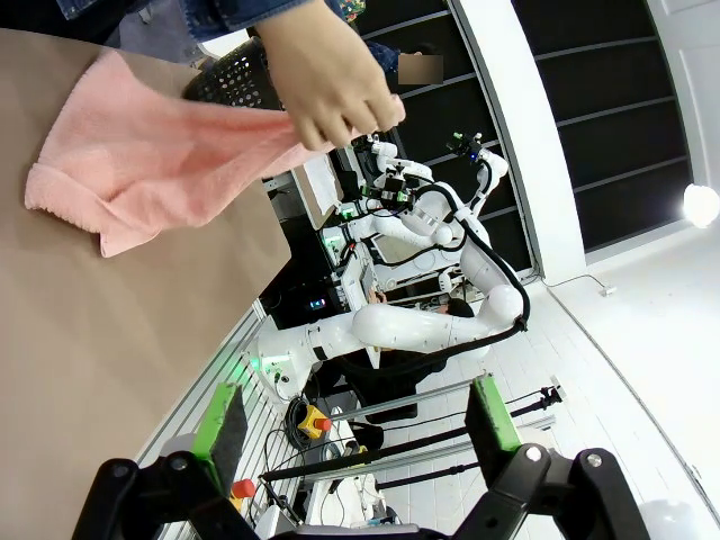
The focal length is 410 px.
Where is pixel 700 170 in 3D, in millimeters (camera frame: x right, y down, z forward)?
(4231, -1306, 3660)

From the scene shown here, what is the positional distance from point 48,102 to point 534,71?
462.5 centimetres

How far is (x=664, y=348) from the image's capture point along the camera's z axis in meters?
2.552

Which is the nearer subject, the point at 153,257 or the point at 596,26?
the point at 153,257

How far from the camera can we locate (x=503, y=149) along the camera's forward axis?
173.28 inches

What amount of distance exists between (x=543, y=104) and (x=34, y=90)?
4.653m

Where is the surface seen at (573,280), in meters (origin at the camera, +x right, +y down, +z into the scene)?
(2.483, 0.056, 4.295)

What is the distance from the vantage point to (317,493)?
1050 mm

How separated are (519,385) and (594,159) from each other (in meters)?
2.819

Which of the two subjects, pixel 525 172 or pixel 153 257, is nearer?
pixel 153 257

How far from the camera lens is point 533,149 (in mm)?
4129

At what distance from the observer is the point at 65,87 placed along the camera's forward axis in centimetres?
43.8

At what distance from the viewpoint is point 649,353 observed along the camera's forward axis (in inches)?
102.34

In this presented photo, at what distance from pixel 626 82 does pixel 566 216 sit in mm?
1846

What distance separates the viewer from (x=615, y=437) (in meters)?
2.127

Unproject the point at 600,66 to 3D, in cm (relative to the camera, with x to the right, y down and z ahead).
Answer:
(277.6, -240.4, 368.6)

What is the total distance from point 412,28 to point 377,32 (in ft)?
1.312

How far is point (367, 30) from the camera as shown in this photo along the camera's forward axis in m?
4.084

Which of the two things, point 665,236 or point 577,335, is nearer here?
point 577,335

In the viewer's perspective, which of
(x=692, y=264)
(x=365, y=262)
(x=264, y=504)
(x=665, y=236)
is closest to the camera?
(x=264, y=504)

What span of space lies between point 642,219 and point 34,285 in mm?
5546

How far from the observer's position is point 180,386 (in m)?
0.550

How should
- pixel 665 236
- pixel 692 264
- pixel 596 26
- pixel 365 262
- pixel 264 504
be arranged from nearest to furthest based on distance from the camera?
pixel 264 504
pixel 365 262
pixel 692 264
pixel 596 26
pixel 665 236
